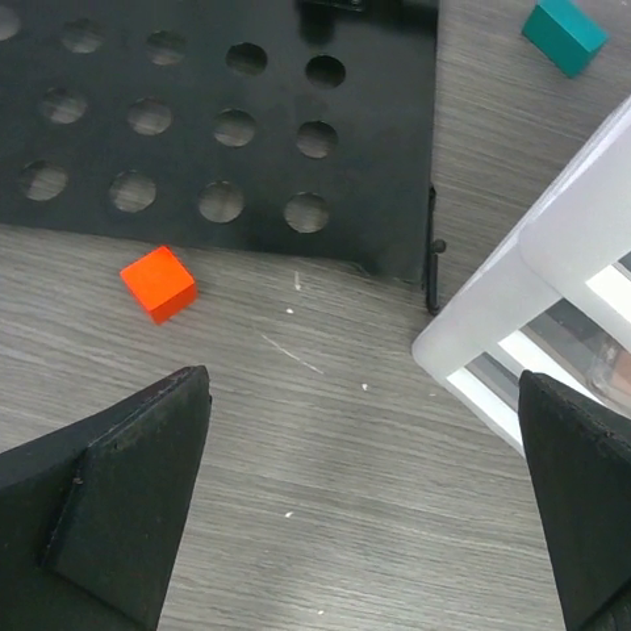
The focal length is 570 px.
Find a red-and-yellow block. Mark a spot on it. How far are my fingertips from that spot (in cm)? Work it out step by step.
Where the fingertips would meet: pixel (362, 387), depth ~ 14.9 cm
Red-and-yellow block: pixel (157, 276), depth ~ 26.5 cm
Ahead = object depth - fingertip depth = 26.5 - 14.9 = 11.6 cm
Right of the fingertips ~ -9.8 cm
Down from the fingertips ~ -3.8 cm
Distance = sqrt(ahead**2 + right**2 + down**2) = sqrt(11.6**2 + (-9.8)**2 + (-3.8)**2) = 15.7 cm
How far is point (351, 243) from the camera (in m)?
0.285
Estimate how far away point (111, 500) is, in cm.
9.4
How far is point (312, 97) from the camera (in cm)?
30.8
